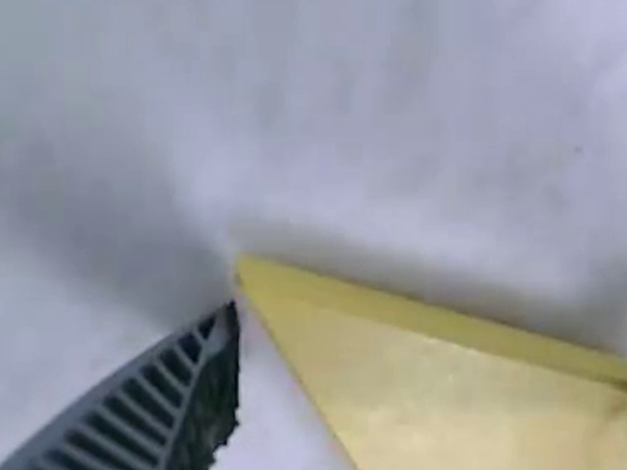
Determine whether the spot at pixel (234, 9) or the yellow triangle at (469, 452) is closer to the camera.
spot at pixel (234, 9)

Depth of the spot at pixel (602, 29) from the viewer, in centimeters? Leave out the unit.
9.9

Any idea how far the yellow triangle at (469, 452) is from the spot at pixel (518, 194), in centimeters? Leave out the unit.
4.2

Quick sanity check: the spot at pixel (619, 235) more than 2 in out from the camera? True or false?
true

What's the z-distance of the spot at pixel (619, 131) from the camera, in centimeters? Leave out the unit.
10.5

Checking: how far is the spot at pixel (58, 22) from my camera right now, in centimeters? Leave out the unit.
9.6

